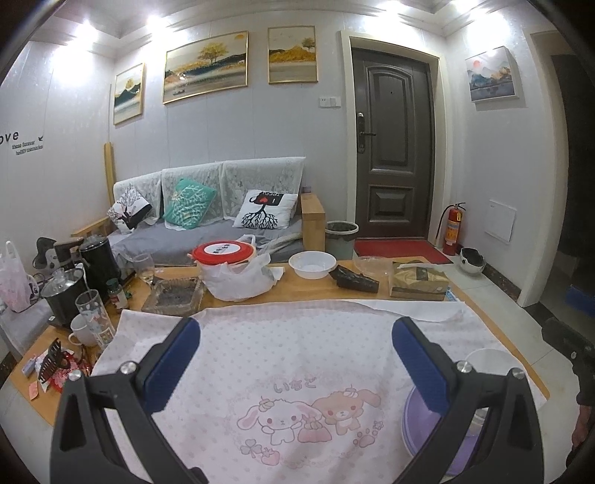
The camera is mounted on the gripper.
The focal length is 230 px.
dist the tissue box @ (417, 285) to the purple plate @ (416, 428) ... 37 centimeters
viewer distance to the purple plate @ (416, 428) ... 21 centimeters
the point at (372, 201) camera distance ... 209 centimeters
3D dist the point at (372, 201) to the dark pouch @ (353, 281) ... 171 centimeters
measured depth of the dark pouch @ (353, 281) ... 59 centimeters
the point at (436, 388) → the white bag @ (230, 271) length ... 52 centimeters
